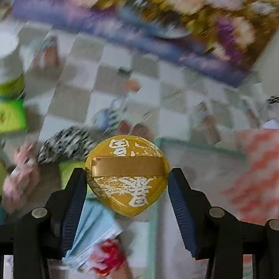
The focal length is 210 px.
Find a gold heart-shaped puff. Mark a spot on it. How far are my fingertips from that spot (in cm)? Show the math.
Where the fingertips would meet: pixel (125, 174), depth ≈ 13.1 cm
Gold heart-shaped puff: pixel (127, 175), depth ≈ 12.1 cm
Forward = object depth - fingertip depth = 12.1 - 13.1 = -1.0 cm
Right of the fingertips ≈ 0.1 cm
Down from the fingertips ≈ -0.2 cm
Distance = √(forward² + right² + down²) = √((-1.0)² + 0.1² + (-0.2)²) = 1.0 cm
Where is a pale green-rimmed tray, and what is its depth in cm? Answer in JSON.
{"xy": [195, 148], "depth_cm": 33.9}
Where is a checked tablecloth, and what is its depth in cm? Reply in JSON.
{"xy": [93, 77], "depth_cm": 36.7}
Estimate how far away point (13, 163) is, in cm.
25.1
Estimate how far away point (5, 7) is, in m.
0.387
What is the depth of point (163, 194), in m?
0.296
